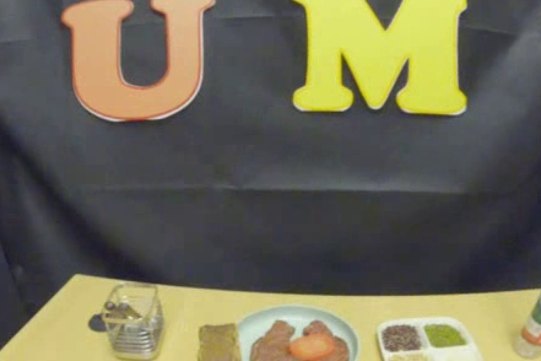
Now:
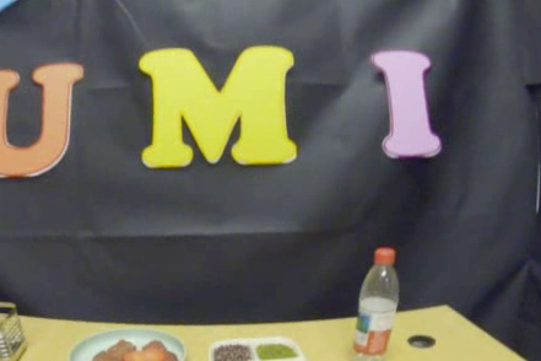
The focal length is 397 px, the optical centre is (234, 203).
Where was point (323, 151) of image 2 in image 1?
[492, 107]
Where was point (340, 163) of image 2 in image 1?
[510, 122]
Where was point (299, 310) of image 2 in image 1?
[452, 278]
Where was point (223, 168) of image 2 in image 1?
[386, 117]
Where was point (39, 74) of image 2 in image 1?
[159, 1]
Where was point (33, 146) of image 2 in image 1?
[157, 85]
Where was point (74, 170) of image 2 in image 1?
[208, 112]
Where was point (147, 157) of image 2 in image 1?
[299, 100]
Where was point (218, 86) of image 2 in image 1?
[384, 23]
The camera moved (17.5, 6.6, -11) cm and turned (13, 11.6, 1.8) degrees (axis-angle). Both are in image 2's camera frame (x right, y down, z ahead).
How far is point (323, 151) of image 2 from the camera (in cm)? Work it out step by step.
In image 1: (492, 107)
Lens distortion: too large to triangulate
Depth by eye ~ 91.4 cm
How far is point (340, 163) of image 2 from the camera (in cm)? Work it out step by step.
In image 1: (510, 122)
Lens distortion: too large to triangulate
Depth by eye ~ 91.2 cm
